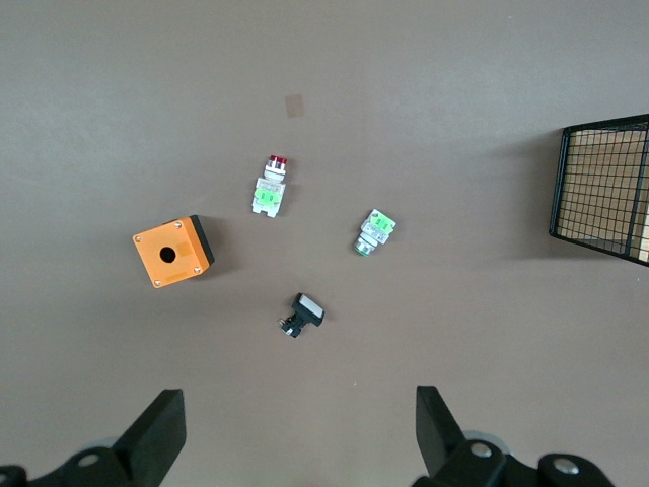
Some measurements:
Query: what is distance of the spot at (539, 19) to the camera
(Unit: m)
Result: 0.520 m
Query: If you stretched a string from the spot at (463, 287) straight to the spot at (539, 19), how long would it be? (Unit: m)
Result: 0.381 m
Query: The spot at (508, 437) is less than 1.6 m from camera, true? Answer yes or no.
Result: Yes
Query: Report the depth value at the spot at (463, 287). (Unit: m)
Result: 0.598 m
